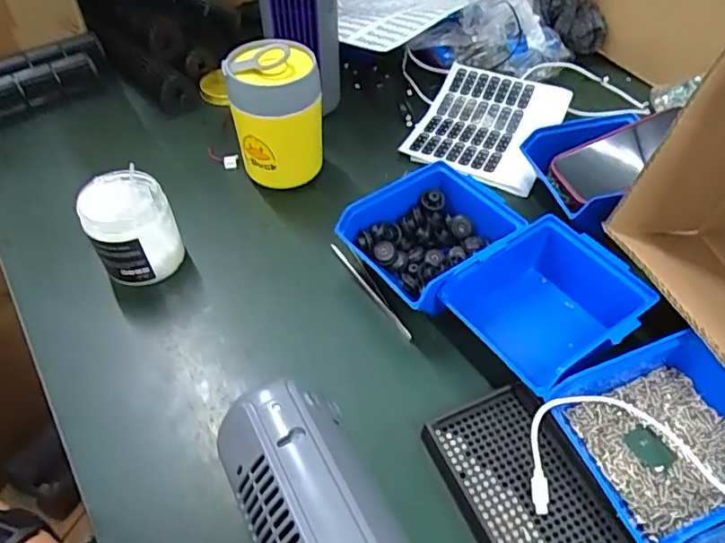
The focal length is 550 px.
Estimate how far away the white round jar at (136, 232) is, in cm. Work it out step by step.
Edge pixels: (107, 173), (154, 284)
Physical span ≈ 11.3 cm
Span in pixels = sqrt((154 - 107)^2 + (284 - 173)^2) = 121 px
Depth = focal length * physical span / span in pixels = 550 * 11.3 / 121 = 51.4 cm
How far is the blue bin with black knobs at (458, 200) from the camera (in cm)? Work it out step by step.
Edge pixels: (388, 286), (487, 187)
Physical span ≈ 13.0 cm
Span in pixels = sqrt((487 - 388)^2 + (286 - 187)^2) = 140 px
Depth = focal length * physical span / span in pixels = 550 * 13.0 / 140 = 51.1 cm
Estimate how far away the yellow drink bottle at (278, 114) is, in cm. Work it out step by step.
Edge pixels: (263, 39), (296, 188)
Physical span ≈ 15.8 cm
Span in pixels = sqrt((296 - 263)^2 + (188 - 39)^2) = 153 px
Depth = focal length * physical span / span in pixels = 550 * 15.8 / 153 = 56.8 cm
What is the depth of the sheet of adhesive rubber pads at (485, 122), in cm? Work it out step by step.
Edge pixels: (402, 142), (533, 186)
Physical span ≈ 16.7 cm
Span in pixels = sqrt((533 - 402)^2 + (186 - 142)^2) = 138 px
Depth = focal length * physical span / span in pixels = 550 * 16.7 / 138 = 66.6 cm
